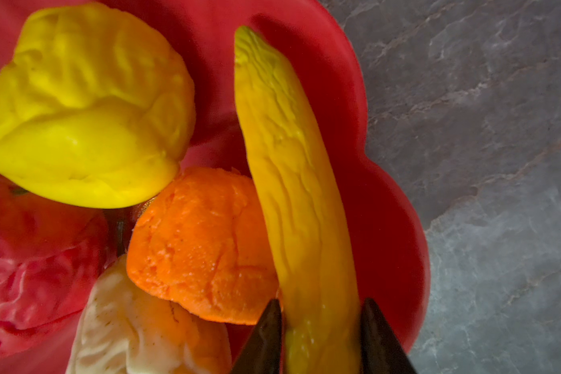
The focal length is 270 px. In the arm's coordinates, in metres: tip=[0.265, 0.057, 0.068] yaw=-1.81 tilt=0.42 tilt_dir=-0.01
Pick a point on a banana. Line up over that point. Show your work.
Banana: at (295, 179)
Spot straight below the gripper: (313, 317)
Gap right in the image ≈ -0.004 m
Gap up in the image ≈ 0.047 m
Image right, in the arm's axes = (cos(yaw), sin(yaw)) = (cos(-1.81), sin(-1.81)) = (-0.237, -0.972)
Image up, in the arm's axes = (-sin(yaw), cos(yaw)) = (0.972, -0.237)
Move = gap right × image right + gap up × image up = -0.004 × (-0.237, -0.972) + 0.047 × (0.972, -0.237) = (0.047, -0.007) m
Target = tip + move = (0.265, 0.057) + (0.047, -0.007) = (0.312, 0.050) m
Distance to move = √(0.047² + (-0.007)²) = 0.048 m
Lined up already (within 0.02 m)? 0.048 ≥ 0.02, so no
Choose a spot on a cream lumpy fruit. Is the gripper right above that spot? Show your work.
Cream lumpy fruit: at (137, 345)
Spot straight below the gripper: (313, 317)
Gap right in the image ≈ -0.068 m
Gap up in the image ≈ -0.014 m
Image right, in the arm's axes = (cos(yaw), sin(yaw)) = (cos(-1.81), sin(-1.81)) = (-0.237, -0.972)
Image up, in the arm's axes = (-sin(yaw), cos(yaw)) = (0.972, -0.237)
Move = gap right × image right + gap up × image up = -0.068 × (-0.237, -0.972) + (-0.014) × (0.972, -0.237) = (0.003, 0.069) m
Target = tip + move = (0.265, 0.057) + (0.003, 0.069) = (0.268, 0.126) m
Distance to move = √(0.003² + 0.069²) = 0.069 m
Lined up (within 0.02 m)? 0.069 ≥ 0.02, so no
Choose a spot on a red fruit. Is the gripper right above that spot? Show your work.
Red fruit: at (8, 266)
Spot straight below the gripper: (313, 317)
Gap right in the image ≈ -0.110 m
Gap up in the image ≈ 0.016 m
Image right, in the arm's axes = (cos(yaw), sin(yaw)) = (cos(-1.81), sin(-1.81)) = (-0.237, -0.972)
Image up, in the arm's axes = (-sin(yaw), cos(yaw)) = (0.972, -0.237)
Move = gap right × image right + gap up × image up = -0.110 × (-0.237, -0.972) + 0.016 × (0.972, -0.237) = (0.042, 0.103) m
Target = tip + move = (0.265, 0.057) + (0.042, 0.103) = (0.307, 0.160) m
Distance to move = √(0.042² + 0.103²) = 0.111 m
Lined up (within 0.02 m)? 0.111 ≥ 0.02, so no
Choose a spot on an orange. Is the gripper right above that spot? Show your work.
Orange: at (204, 246)
Spot straight below the gripper: (313, 317)
Gap right in the image ≈ -0.038 m
Gap up in the image ≈ 0.024 m
Image right, in the arm's axes = (cos(yaw), sin(yaw)) = (cos(-1.81), sin(-1.81)) = (-0.237, -0.972)
Image up, in the arm's axes = (-sin(yaw), cos(yaw)) = (0.972, -0.237)
Move = gap right × image right + gap up × image up = -0.038 × (-0.237, -0.972) + 0.024 × (0.972, -0.237) = (0.032, 0.031) m
Target = tip + move = (0.265, 0.057) + (0.032, 0.031) = (0.297, 0.088) m
Distance to move = √(0.032² + 0.031²) = 0.045 m
Lined up (within 0.02 m)? 0.045 ≥ 0.02, so no
